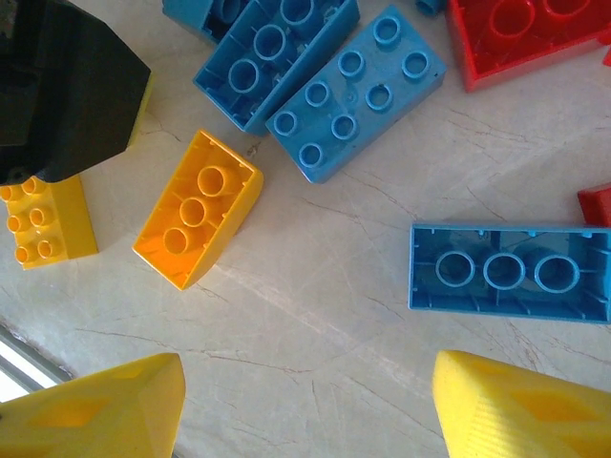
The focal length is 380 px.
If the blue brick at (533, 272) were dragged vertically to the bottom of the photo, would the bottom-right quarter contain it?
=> yes
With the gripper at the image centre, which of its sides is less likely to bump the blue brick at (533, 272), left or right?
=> left
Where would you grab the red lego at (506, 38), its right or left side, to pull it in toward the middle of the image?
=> left
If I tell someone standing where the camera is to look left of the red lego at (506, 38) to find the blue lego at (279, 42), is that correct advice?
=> yes
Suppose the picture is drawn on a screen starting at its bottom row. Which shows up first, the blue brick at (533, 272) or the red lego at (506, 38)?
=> the blue brick
